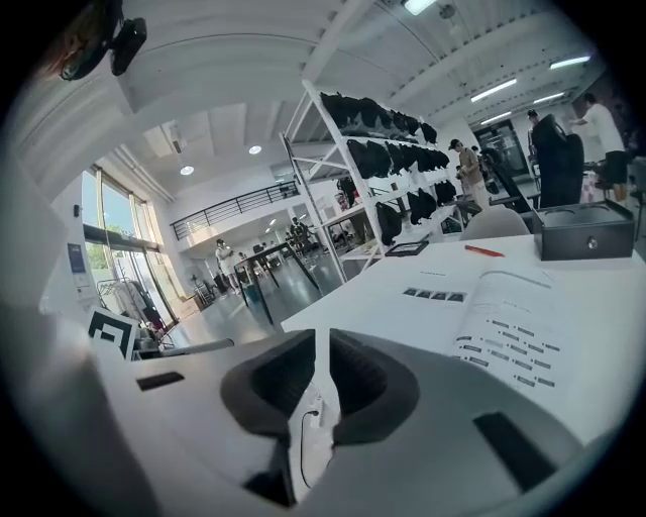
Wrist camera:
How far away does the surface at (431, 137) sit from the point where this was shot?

144.6 cm

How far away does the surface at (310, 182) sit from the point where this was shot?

128.9 cm

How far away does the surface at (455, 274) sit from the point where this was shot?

26.8 cm

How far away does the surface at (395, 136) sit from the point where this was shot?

126.4 cm

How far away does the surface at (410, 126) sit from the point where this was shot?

116.2 cm

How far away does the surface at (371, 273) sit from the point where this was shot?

52.7 cm

